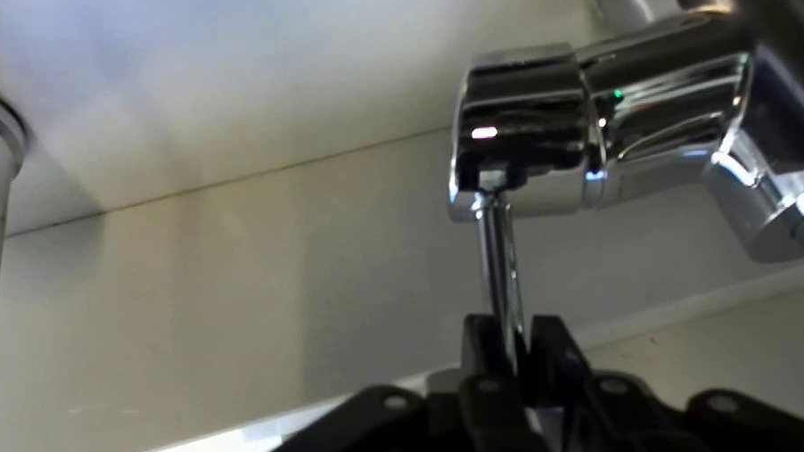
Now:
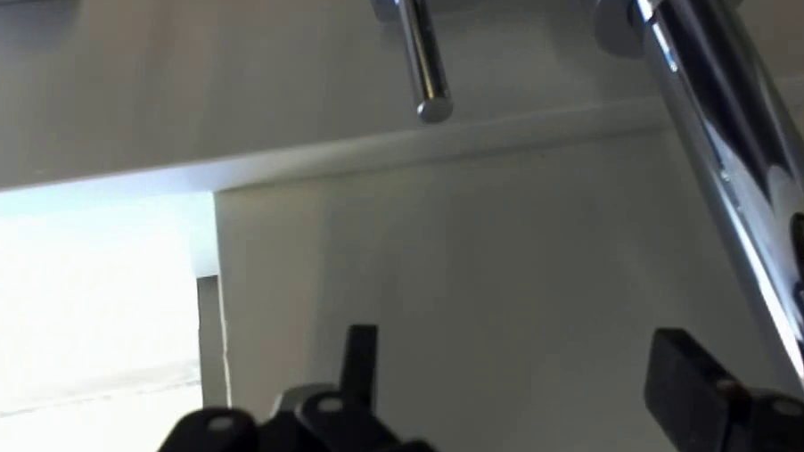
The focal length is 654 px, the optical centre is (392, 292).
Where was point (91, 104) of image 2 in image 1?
[131, 352]
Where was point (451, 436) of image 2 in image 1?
out of view
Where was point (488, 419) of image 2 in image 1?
out of view
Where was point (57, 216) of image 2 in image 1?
out of view
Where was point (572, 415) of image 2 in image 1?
out of view
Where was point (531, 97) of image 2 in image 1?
[643, 288]
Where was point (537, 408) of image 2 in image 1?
out of view
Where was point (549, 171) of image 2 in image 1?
[668, 363]
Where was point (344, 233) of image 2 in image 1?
out of view
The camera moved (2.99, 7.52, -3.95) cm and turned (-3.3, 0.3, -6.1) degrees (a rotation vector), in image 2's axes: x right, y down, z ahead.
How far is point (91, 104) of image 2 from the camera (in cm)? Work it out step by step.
Same point in image 1: (131, 352)
Lens distortion: small
Without the rotation = (131, 352) rotated by (3.3, -0.3, 6.1) degrees = (125, 286)
Shift in y = 286 − 104 = 182 px
Pixels from centre = 286 − 292 = -6 px
Depth = (focal length × move down − pixels from centre × move ahead) ÷ shift = (654 × 7.52 − (-6) × (-3.95)) ÷ 182 = (4918.08 − 23.7) ÷ 182 = 4894.38 ÷ 182 = 26.9 cm
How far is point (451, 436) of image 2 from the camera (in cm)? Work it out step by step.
Same point in image 1: out of view, so can't triangulate
Depth ≈ 23.9 cm
